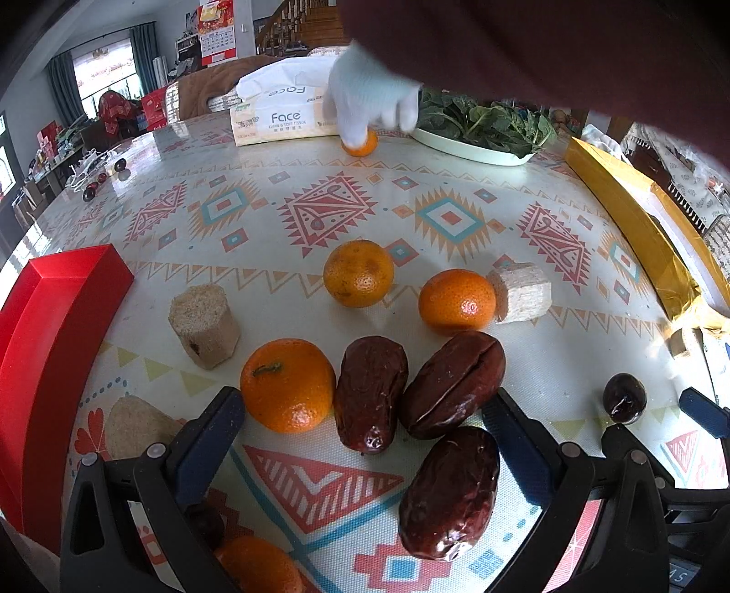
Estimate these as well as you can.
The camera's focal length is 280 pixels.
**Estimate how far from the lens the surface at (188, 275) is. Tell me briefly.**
The depth is 0.158 m.

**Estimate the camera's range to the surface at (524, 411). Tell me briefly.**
It's roughly 0.108 m from the lens.

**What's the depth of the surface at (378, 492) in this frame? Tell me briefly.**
0.091 m from the camera.

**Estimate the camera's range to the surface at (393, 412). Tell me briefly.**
It's 0.092 m away.

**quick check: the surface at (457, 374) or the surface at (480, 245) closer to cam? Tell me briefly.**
The surface at (457, 374) is in front.

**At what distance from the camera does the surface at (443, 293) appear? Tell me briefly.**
About 0.112 m from the camera.

